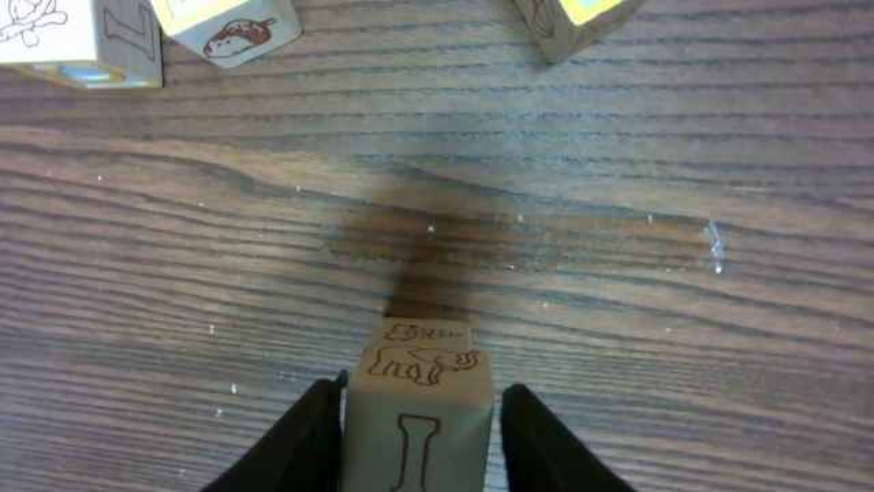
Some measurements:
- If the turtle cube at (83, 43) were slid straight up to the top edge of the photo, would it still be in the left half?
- Yes.
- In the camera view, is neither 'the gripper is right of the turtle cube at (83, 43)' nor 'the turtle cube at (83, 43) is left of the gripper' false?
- Yes.
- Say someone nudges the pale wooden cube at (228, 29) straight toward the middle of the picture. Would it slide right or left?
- Right.
